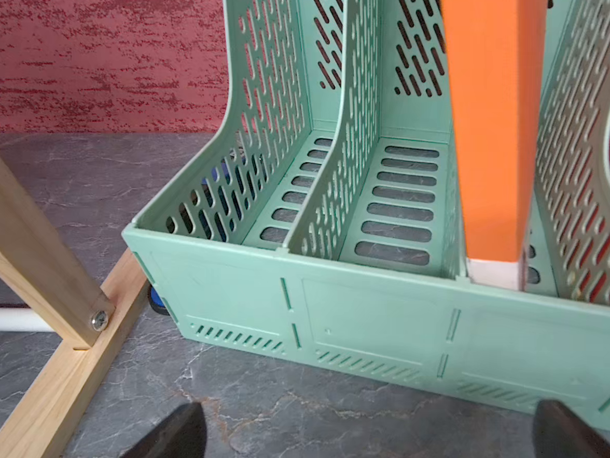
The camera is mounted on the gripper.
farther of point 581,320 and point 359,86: point 359,86
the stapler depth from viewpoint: no stapler in this image
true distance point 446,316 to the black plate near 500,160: not in frame
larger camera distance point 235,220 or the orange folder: point 235,220
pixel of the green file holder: 357,307
